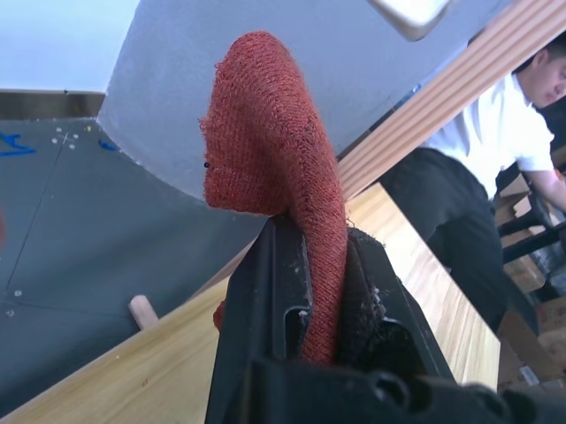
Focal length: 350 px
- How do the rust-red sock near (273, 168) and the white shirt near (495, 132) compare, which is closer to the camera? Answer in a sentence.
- The nearer to the camera, of the rust-red sock near (273, 168) and the white shirt near (495, 132), is the rust-red sock.
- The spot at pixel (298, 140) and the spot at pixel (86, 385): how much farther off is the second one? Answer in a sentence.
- The depth gap between the spot at pixel (298, 140) and the farther spot at pixel (86, 385) is 12.4 cm.
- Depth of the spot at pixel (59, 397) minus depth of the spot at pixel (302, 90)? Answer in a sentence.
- The camera's distance to the spot at pixel (59, 397) is greater than its distance to the spot at pixel (302, 90) by 11.1 cm.
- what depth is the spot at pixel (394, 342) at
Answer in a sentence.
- From the lens, the spot at pixel (394, 342) is about 6.1 cm away.
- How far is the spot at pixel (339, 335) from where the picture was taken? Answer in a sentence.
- The distance between the lens and the spot at pixel (339, 335) is 6.8 cm.
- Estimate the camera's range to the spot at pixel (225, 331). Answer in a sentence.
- Looking through the camera, the spot at pixel (225, 331) is about 6.3 cm away.
